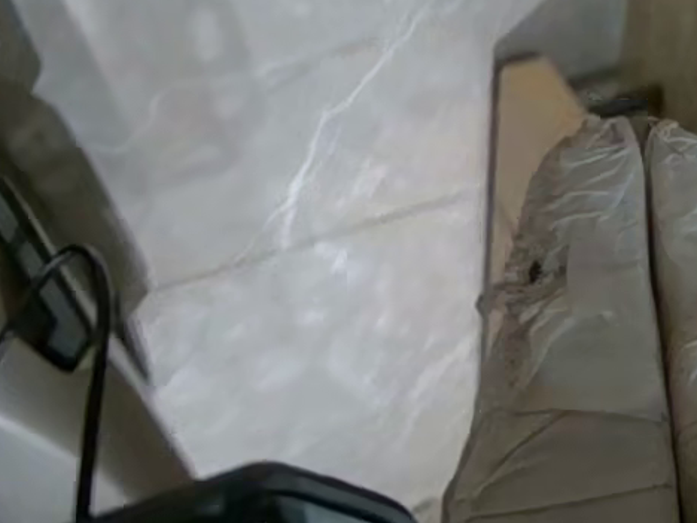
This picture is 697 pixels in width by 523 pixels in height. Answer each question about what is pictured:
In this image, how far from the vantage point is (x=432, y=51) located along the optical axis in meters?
0.78

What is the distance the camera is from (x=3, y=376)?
53.6cm

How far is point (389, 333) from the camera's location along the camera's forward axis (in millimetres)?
997

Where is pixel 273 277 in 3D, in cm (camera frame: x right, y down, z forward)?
(-6.2, 1.4, 89.0)

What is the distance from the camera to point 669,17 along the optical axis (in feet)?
2.51

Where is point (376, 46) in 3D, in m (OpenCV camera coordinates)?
(0.023, -0.168, 0.757)

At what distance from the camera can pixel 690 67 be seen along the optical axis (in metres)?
0.76

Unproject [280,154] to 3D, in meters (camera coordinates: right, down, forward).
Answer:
(-0.051, -0.087, 0.799)

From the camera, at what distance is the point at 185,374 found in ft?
3.08

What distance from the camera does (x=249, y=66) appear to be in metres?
0.73

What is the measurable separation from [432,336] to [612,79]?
32.7 cm

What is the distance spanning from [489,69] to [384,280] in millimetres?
238

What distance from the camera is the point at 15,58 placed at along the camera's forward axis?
67.7 centimetres

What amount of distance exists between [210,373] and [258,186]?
0.716 feet

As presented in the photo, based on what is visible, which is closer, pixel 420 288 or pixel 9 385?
pixel 9 385

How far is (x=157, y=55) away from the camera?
705mm

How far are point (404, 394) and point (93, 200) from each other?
1.410 ft

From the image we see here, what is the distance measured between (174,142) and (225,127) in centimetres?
3.8

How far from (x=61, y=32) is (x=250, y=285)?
29.1 cm
